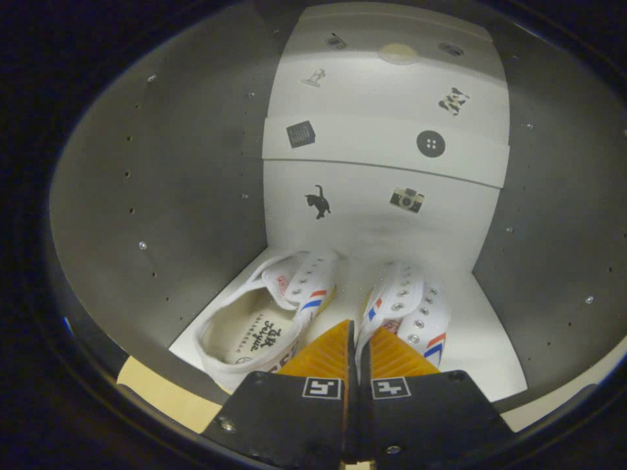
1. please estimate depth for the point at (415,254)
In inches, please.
11.6 inches.
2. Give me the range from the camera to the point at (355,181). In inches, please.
11.0 inches.
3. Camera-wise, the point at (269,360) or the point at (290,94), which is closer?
The point at (269,360).
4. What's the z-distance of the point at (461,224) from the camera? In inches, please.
10.0 inches.
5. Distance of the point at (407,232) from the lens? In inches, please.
11.2 inches.
